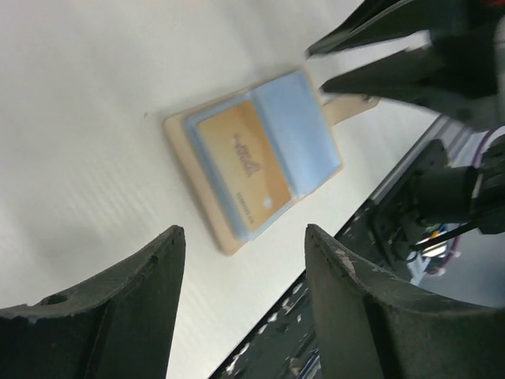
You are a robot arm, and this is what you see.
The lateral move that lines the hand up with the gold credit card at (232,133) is 0.8 centimetres left.
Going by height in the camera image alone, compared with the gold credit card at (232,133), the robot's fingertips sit lower.
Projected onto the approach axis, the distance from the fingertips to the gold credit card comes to 10.0 centimetres.
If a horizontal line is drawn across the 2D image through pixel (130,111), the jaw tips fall below it.
